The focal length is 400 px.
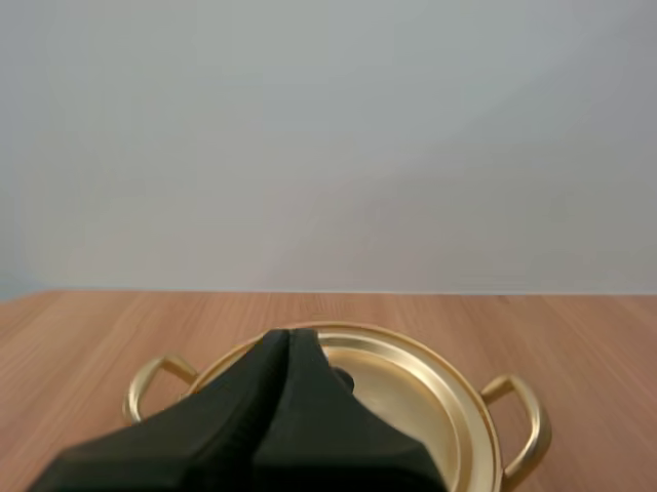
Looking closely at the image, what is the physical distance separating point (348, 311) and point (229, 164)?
7.36 inches

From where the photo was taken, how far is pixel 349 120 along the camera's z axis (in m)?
0.37

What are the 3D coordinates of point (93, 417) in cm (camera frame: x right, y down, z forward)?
(-17.9, 12.8, 29.2)

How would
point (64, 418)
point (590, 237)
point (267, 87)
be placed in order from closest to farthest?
point (64, 418) → point (267, 87) → point (590, 237)

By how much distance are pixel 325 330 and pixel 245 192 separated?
181 millimetres

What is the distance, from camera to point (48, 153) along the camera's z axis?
1.238 ft

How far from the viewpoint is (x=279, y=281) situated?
443 millimetres

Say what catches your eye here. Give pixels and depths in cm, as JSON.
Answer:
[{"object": "loop handles", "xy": [540, 423], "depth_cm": 18.2}]

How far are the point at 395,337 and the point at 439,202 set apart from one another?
18.1 centimetres

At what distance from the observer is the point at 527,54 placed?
34.3cm

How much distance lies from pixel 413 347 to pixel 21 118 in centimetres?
39.9

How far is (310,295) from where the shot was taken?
433 millimetres

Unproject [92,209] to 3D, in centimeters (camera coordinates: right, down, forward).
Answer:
(-24.8, -3.6, 40.5)

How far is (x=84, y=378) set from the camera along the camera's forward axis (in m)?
0.33

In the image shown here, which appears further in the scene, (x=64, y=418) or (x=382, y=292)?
(x=382, y=292)

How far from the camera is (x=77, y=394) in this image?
312mm

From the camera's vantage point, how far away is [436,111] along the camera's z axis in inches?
14.33

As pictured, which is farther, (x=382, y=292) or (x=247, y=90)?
(x=382, y=292)
